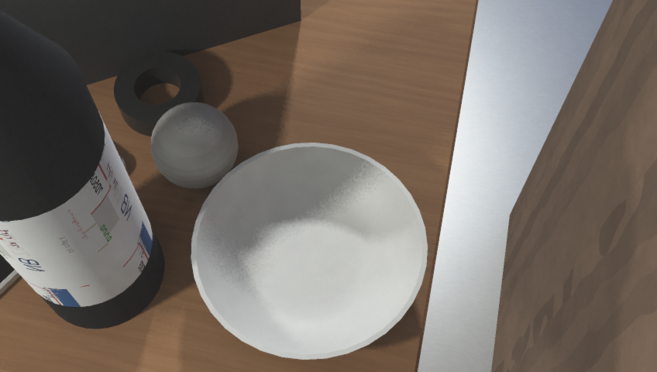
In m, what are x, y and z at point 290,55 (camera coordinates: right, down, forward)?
(-0.028, -0.096, 0.564)

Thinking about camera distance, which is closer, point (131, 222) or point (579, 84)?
point (131, 222)

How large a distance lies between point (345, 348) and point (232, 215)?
0.380ft

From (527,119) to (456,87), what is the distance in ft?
3.14

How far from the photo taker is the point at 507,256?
1.29 metres

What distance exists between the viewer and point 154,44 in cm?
54.1

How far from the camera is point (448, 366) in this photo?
1.23 metres

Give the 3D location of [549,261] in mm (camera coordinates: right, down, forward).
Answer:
(274, 94, 944)

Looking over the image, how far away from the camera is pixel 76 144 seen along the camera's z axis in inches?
12.60

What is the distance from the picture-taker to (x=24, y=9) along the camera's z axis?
1.547 ft

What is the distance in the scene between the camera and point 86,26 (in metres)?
0.50

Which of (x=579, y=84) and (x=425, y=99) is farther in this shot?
(x=579, y=84)

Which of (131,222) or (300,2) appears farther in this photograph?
(300,2)

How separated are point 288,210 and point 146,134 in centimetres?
11.7

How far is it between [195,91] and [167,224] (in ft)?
0.31

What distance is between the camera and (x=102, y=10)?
496 mm

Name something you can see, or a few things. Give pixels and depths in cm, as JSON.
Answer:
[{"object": "bowl", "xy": [309, 250], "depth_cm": 48.4}, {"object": "ball", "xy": [194, 145], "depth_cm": 46.6}]

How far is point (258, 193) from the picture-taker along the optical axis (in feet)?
1.62
